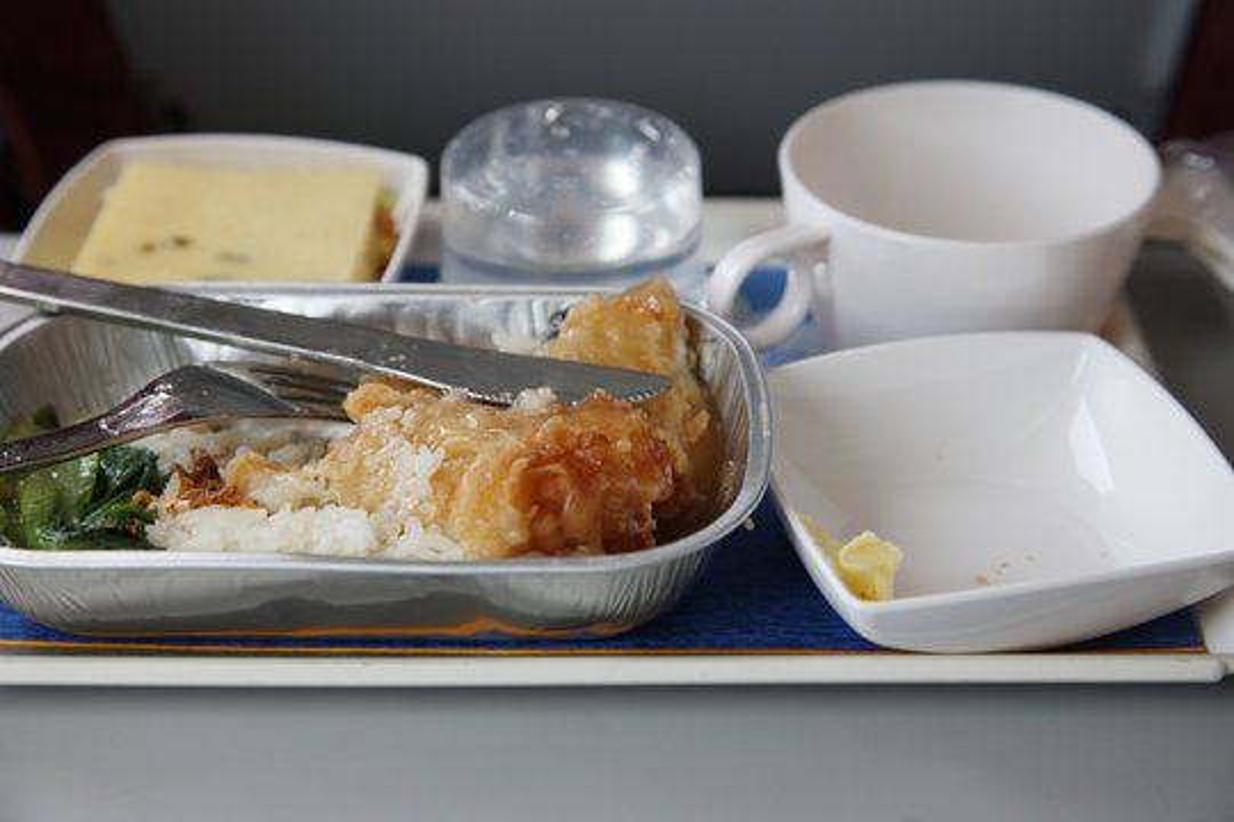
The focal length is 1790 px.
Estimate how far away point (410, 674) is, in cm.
34.8
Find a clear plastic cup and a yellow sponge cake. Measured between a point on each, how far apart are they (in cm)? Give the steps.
Clear plastic cup: at (572, 197), depth ≈ 44.4 cm
Yellow sponge cake: at (238, 224), depth ≈ 46.0 cm
Offset across the image ≈ 8.7 cm
Depth offset = 46.0 - 44.4 = 1.6 cm
Total distance = √(offset across the image² + depth offset²) = √(8.7² + 1.6²) = 8.8 cm
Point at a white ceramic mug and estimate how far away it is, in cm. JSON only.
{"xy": [949, 213], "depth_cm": 46.2}
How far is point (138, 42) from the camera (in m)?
0.562
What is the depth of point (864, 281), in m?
0.413
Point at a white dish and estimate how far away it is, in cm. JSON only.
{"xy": [211, 149], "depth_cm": 50.0}
